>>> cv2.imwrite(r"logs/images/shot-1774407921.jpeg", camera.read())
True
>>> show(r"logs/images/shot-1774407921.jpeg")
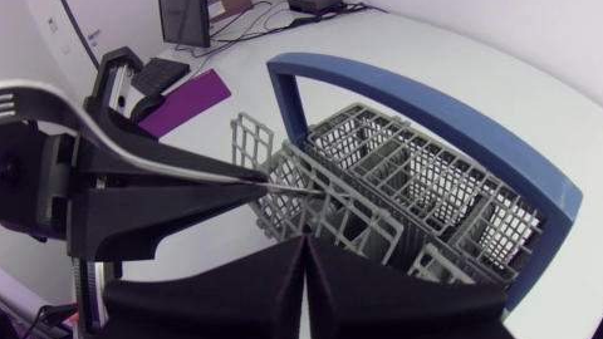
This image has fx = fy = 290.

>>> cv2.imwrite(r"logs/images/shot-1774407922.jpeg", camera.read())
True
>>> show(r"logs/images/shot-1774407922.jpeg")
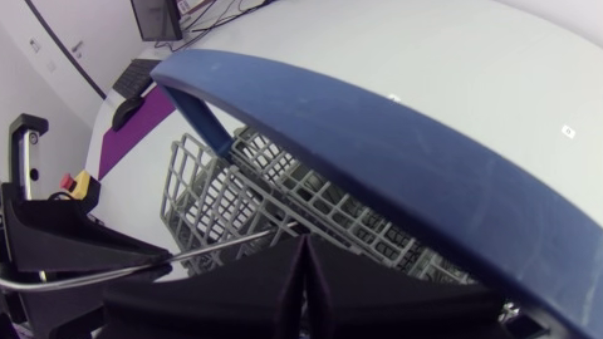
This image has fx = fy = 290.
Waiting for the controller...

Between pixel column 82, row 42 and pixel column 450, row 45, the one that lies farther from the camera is pixel column 82, row 42.
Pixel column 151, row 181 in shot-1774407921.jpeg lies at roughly 10.9 centimetres from the camera.
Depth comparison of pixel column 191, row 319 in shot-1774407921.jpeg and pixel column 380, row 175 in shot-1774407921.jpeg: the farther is pixel column 380, row 175 in shot-1774407921.jpeg.
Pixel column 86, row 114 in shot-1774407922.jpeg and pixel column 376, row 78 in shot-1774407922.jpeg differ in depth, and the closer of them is pixel column 376, row 78 in shot-1774407922.jpeg.
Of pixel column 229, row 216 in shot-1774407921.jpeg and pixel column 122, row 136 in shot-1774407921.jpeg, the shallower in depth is pixel column 122, row 136 in shot-1774407921.jpeg.
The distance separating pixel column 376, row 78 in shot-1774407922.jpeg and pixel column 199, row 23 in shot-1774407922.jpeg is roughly 96.4 centimetres.
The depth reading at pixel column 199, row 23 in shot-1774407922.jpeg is 102.8 centimetres.
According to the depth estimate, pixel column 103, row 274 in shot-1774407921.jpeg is 10.9 centimetres from the camera.
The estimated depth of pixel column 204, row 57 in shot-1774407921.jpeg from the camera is 93.1 centimetres.
